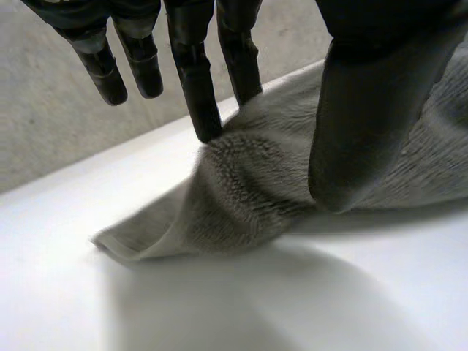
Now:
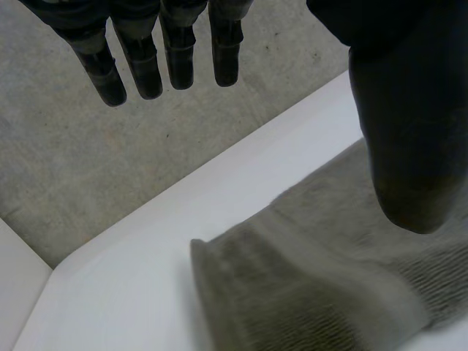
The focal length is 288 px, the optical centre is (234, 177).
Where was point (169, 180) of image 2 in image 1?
[27, 175]
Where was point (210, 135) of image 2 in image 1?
[90, 129]
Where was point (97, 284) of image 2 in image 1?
out of view
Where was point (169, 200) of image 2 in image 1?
[12, 199]
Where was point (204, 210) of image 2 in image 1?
[37, 214]
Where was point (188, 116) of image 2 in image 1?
[63, 103]
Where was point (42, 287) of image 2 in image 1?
out of view
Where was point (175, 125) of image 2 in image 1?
[44, 110]
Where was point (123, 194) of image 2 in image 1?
out of view
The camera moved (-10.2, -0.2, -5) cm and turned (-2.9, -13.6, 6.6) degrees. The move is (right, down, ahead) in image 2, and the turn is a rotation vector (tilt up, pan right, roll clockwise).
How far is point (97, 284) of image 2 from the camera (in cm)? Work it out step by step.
Match in image 1: out of view, so can't triangulate
Depth ≈ 41.7 cm
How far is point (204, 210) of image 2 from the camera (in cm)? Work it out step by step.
Match in image 1: (37, 214)
Lens distortion: small
Without the rotation = (37, 214) rotated by (2.9, 13.6, -6.6) degrees = (129, 212)
Shift in x = 129 − 204 = -75 px
Pixels from centre = 129 − 234 = -105 px
Depth = (focal length × move right − pixels from centre × move ahead) ÷ shift = (288 × (-10.2) − (-105) × (-5)) ÷ (-75) = (-2937.6 − 525) ÷ (-75) = -3462.6 ÷ (-75) = 46.2 cm
